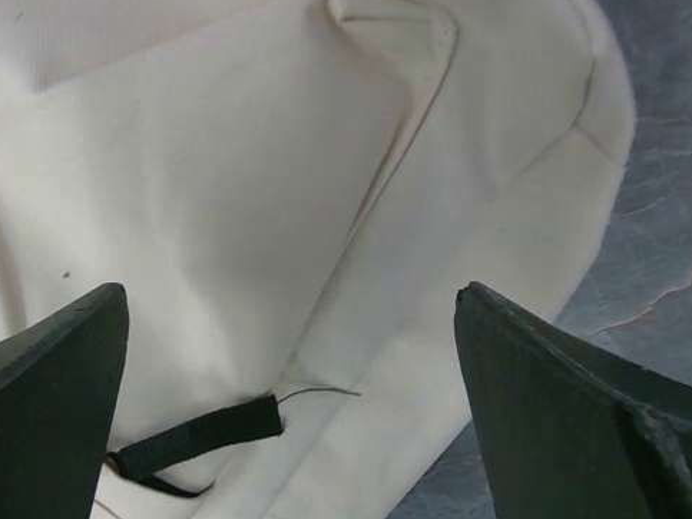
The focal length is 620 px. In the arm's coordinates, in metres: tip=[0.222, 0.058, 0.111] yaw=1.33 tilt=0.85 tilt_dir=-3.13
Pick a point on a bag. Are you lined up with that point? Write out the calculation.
Bag: at (168, 165)
Spot straight below the gripper: (314, 279)
Gap right in the picture ≈ -0.036 m
Gap up in the picture ≈ 0.031 m
Picture right, in the arm's axes = (cos(yaw), sin(yaw)) = (cos(1.33), sin(1.33)) = (0.238, 0.971)
Picture up, in the arm's axes = (-sin(yaw), cos(yaw)) = (-0.971, 0.238)
Move = gap right × picture right + gap up × picture up = -0.036 × (0.238, 0.971) + 0.031 × (-0.971, 0.238) = (-0.039, -0.028) m
New position = tip + move = (0.222, 0.058) + (-0.039, -0.028) = (0.183, 0.030) m
Distance to move = √((-0.039)² + (-0.028)²) = 0.048 m
Lined up (within 0.02 m)? 0.048 ≥ 0.02, so no
